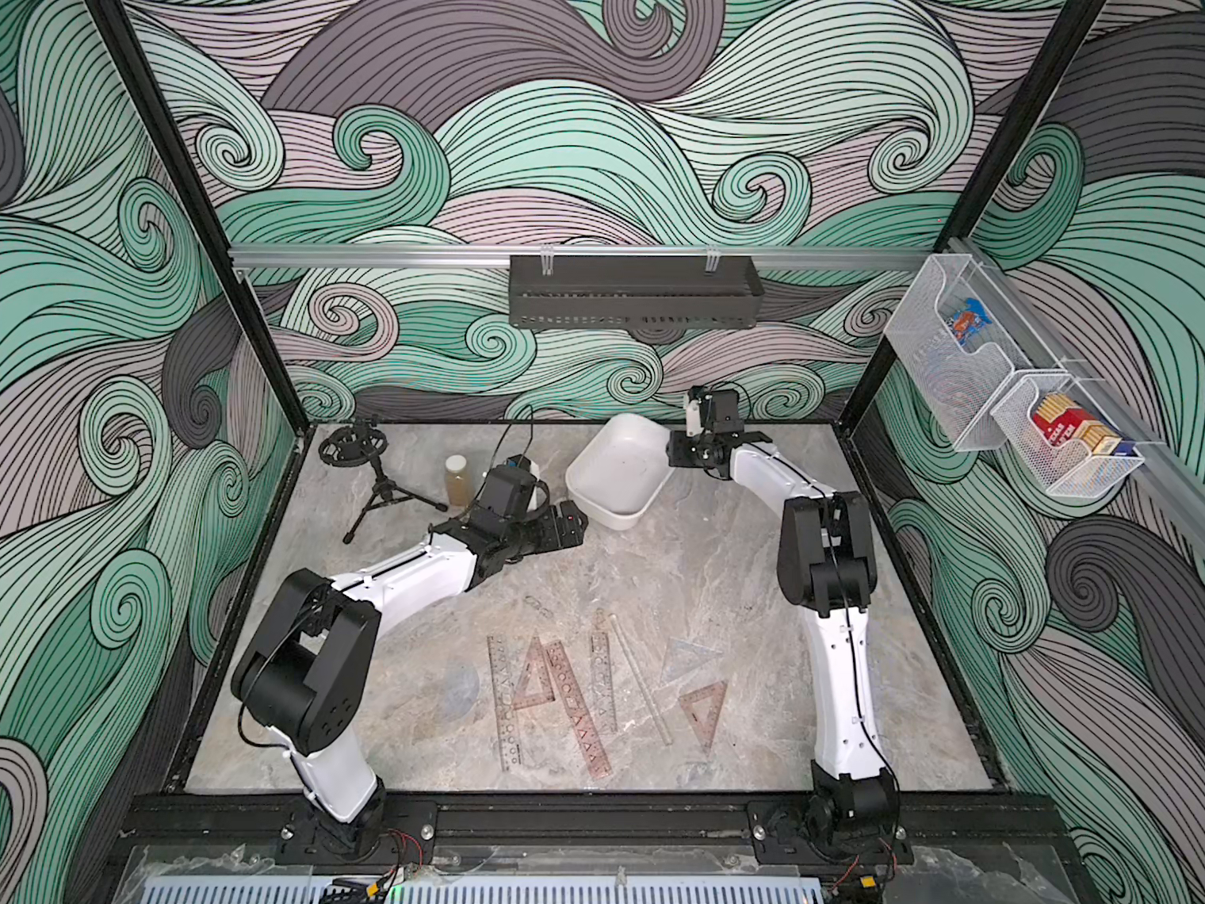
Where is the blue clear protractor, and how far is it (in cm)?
(460, 683), 88.3 cm
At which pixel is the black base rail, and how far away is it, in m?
(153, 819), 0.763 m
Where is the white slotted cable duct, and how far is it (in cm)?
(774, 895), 71.2 cm
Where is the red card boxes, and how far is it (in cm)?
(1060, 418), 67.5 cm
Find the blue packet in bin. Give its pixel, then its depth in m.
(973, 315), 0.850 m
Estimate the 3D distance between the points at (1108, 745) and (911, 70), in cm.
89.8
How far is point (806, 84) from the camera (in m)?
0.80
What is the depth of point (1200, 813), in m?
0.60
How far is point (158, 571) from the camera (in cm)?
82.7
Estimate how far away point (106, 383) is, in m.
0.73
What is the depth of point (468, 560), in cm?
64.2
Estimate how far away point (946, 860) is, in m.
0.72
